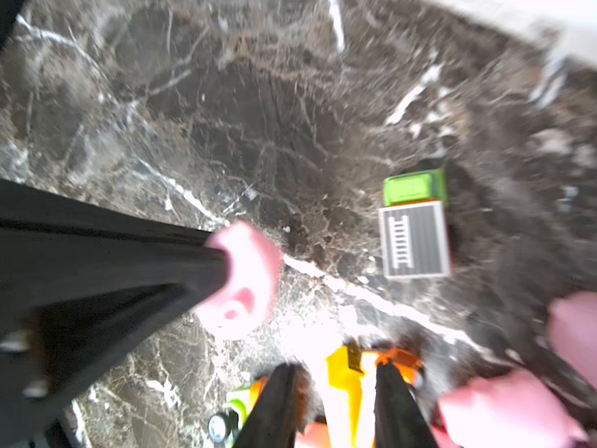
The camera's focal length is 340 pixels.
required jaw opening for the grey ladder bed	2.7 cm
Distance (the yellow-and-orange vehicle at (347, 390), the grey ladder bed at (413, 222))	8.0 cm
